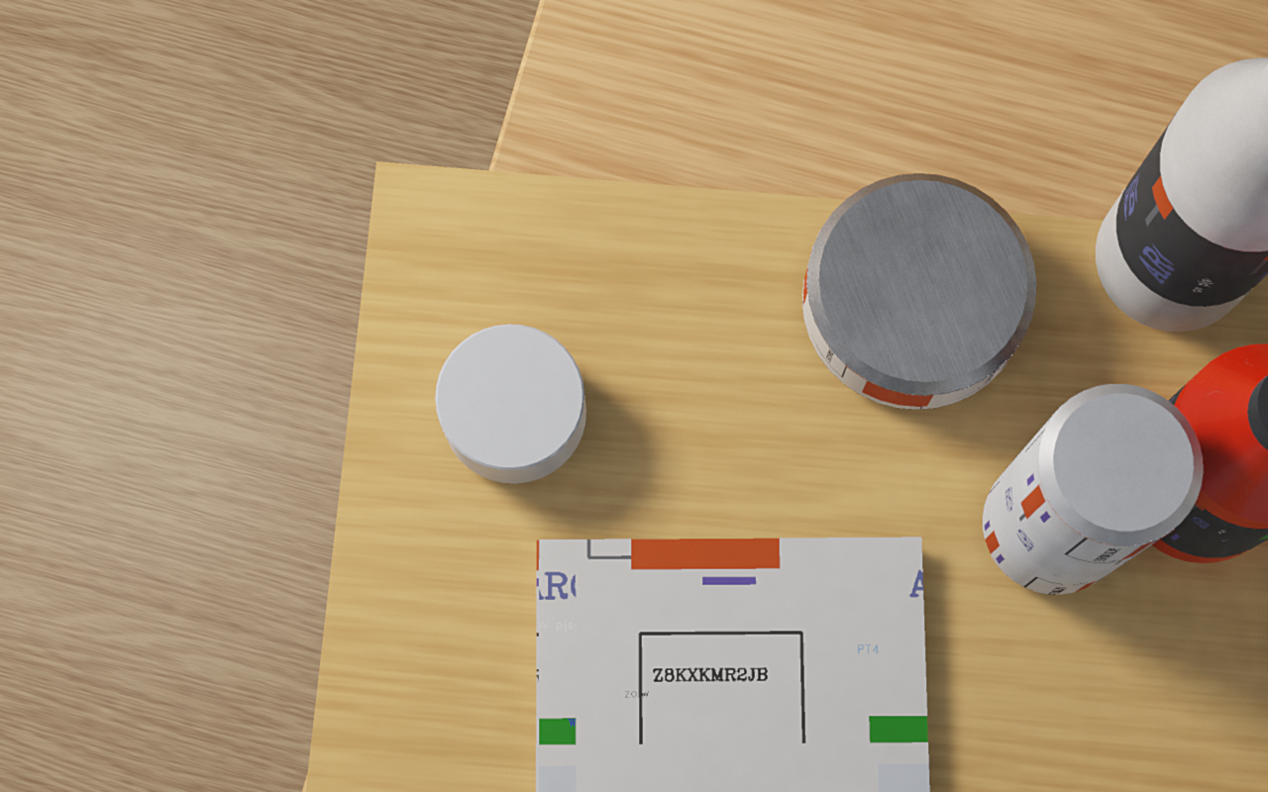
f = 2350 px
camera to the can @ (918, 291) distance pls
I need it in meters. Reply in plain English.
Somewhere near 0.87 m.
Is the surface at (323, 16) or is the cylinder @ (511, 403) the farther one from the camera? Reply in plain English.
The surface at (323, 16) sits farther back.
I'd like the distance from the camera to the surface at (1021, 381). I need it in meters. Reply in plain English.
0.90 m, roughly.
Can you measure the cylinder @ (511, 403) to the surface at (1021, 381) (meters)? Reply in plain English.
~0.20 m
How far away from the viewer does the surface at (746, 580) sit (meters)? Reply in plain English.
0.87 m or so.
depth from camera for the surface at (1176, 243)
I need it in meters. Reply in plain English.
0.81 m or so.
